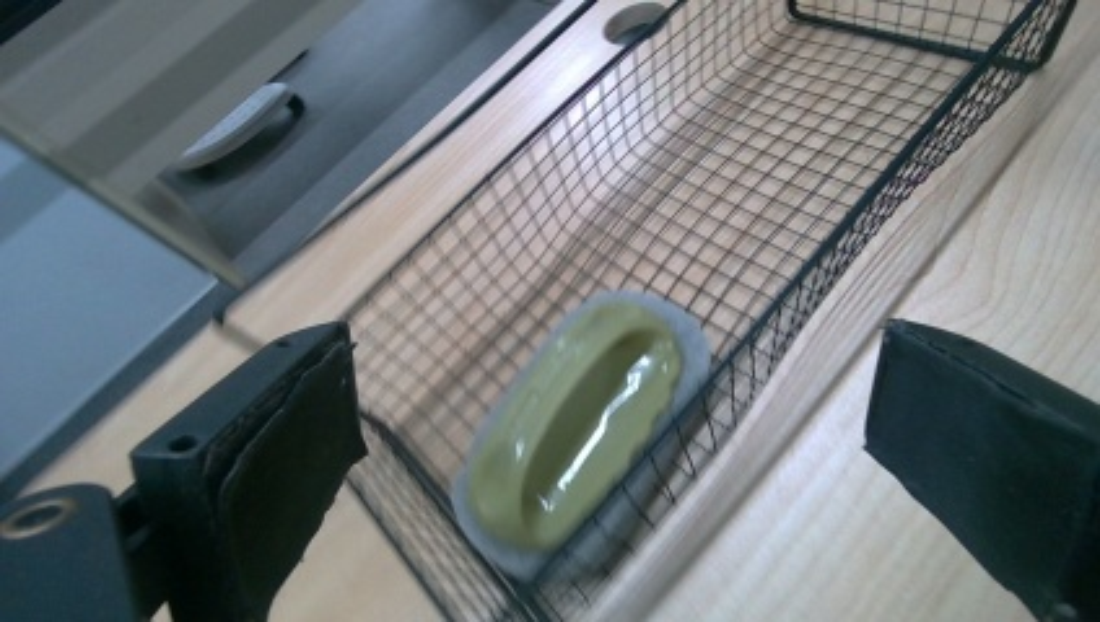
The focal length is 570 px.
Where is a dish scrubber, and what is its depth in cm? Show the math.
Pixel: (605, 384)
Endpoints: (475, 542), (674, 303)
Apparent size = √((674 − 475)² + (542 − 303)²) = 311 px
Physical size ≈ 13.6 cm
Depth = focal length × physical size / apparent size = 570 × 13.6 / 311 = 24.9 cm
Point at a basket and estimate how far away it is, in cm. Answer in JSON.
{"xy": [704, 187], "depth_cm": 31.5}
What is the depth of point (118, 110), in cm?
107.6
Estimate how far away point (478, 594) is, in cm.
24.8
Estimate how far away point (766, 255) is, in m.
0.281
